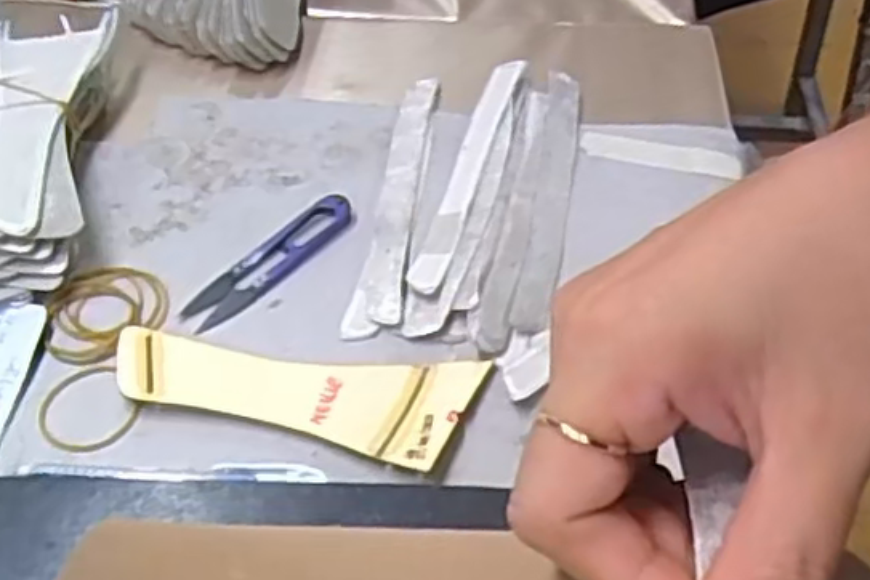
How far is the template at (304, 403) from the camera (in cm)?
42.0
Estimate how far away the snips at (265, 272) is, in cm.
47.7
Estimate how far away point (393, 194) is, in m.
0.51
